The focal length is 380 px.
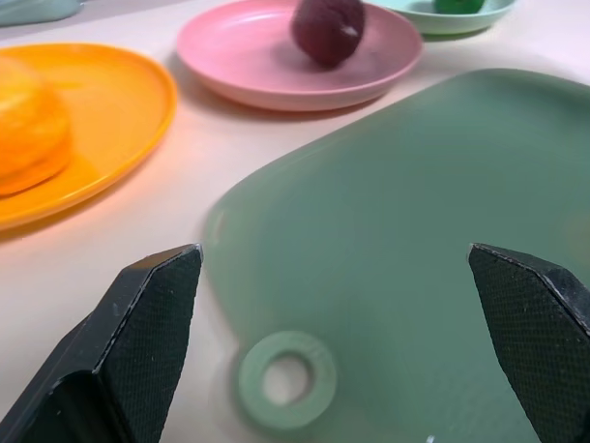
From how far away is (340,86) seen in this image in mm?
293

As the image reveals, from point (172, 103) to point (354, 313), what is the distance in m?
0.184

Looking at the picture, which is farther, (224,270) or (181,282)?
(224,270)

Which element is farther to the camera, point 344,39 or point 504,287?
point 344,39

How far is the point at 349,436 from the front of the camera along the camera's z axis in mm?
124

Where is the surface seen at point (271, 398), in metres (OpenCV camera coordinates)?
(-0.008, 0.063, 0.134)

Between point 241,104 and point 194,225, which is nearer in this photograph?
point 194,225

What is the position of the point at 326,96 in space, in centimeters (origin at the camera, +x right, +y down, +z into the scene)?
(2.1, -8.2, 25.1)

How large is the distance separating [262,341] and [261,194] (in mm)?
87

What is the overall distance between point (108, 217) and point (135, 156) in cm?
3.7

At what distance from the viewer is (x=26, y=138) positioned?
0.193 m

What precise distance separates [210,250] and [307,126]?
0.396ft

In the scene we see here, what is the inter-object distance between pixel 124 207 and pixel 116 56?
16.8cm

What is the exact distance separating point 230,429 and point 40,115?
0.587ft

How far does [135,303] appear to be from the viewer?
0.068m

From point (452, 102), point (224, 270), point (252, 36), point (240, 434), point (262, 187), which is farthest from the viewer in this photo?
point (252, 36)

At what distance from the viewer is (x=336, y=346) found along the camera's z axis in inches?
5.73

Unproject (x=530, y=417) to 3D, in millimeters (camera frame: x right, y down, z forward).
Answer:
(47, 40, 75)

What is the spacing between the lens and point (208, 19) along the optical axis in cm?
33.4

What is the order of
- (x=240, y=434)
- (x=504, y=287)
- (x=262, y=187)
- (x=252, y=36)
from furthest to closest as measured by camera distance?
(x=252, y=36) → (x=262, y=187) → (x=240, y=434) → (x=504, y=287)

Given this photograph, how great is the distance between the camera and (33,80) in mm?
202

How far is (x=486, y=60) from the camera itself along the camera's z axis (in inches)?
12.92

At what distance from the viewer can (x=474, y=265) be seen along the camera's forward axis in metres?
0.097
